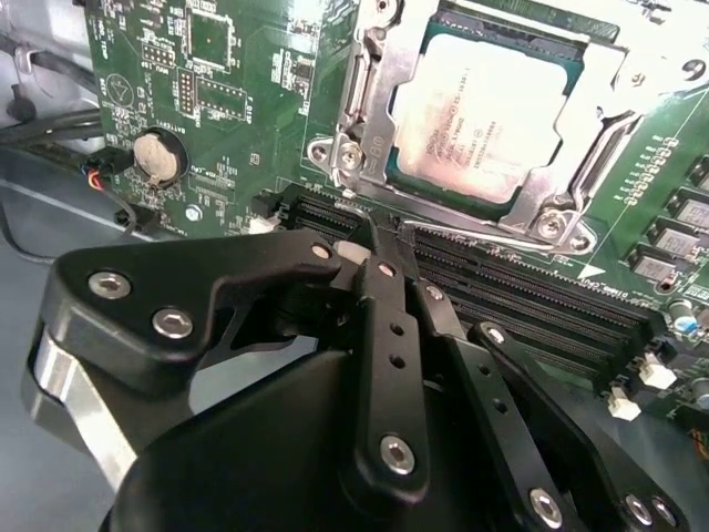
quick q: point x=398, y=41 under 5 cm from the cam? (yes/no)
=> No
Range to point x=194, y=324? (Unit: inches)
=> 2.8 in from the camera.
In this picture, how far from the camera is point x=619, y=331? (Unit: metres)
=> Maybe 0.156 m.
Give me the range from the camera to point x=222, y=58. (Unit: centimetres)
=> It's about 14.9 cm away.
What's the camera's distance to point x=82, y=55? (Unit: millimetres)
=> Depth: 184 mm.
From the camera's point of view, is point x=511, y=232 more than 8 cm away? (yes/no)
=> Yes
